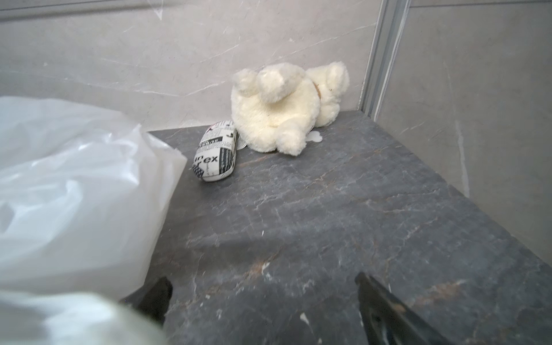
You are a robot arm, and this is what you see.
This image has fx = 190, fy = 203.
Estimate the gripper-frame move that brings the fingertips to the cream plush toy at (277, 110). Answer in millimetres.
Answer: right 16 mm; up 33 mm; forward 258 mm
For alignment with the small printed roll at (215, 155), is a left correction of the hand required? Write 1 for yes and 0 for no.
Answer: 1
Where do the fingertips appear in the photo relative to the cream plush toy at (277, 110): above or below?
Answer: below
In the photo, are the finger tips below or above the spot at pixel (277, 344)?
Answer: above
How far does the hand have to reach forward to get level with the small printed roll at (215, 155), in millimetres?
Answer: ~201 mm
